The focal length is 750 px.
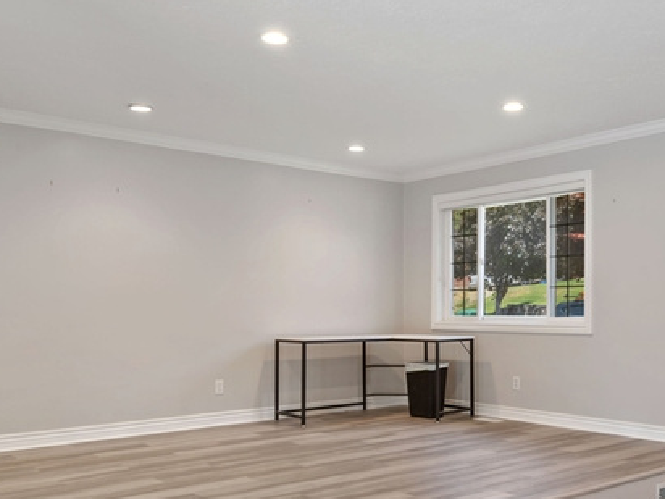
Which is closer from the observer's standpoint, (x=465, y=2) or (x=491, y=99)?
(x=465, y=2)

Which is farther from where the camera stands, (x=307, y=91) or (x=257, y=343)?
(x=257, y=343)

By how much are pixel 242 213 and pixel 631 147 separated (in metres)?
3.20

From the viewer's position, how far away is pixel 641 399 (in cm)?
516

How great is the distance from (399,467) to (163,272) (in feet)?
8.63

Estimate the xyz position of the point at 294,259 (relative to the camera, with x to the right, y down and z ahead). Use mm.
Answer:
(-303, 100, 6792)

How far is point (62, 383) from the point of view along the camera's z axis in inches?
221

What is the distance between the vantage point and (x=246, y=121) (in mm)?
5579

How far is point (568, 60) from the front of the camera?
3.99 metres

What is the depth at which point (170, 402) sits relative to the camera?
6.07 meters

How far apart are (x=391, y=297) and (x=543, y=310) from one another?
1731 mm

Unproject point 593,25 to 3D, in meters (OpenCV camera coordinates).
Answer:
(1.24, -1.05, 3.49)

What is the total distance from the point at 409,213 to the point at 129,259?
278 cm

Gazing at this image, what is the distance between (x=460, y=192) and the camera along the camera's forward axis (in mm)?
6852

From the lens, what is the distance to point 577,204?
19.4 feet

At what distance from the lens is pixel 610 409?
17.7 ft

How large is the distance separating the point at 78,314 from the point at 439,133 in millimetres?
2980

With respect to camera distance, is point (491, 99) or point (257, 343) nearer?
point (491, 99)

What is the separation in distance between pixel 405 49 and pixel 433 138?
2.01 meters

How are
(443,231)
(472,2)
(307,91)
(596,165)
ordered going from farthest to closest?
(443,231), (596,165), (307,91), (472,2)

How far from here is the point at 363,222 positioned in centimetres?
724

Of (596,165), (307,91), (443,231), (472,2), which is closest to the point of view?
(472,2)

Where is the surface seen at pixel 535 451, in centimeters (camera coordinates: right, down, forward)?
(137, 136, 483)
